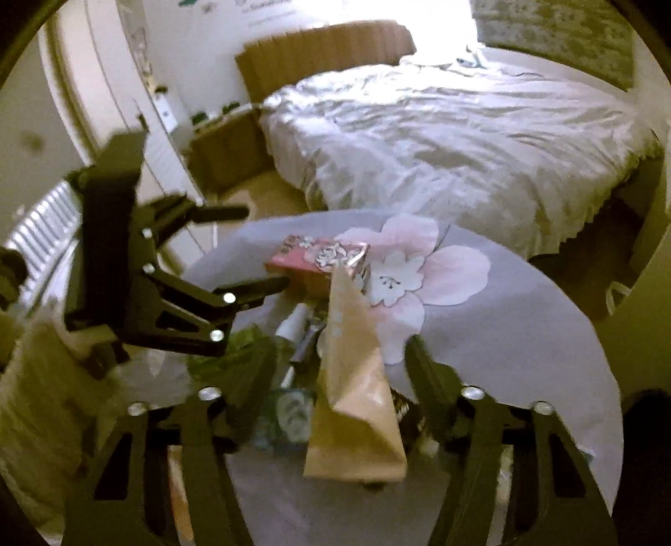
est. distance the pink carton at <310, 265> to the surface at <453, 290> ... 12 centimetres
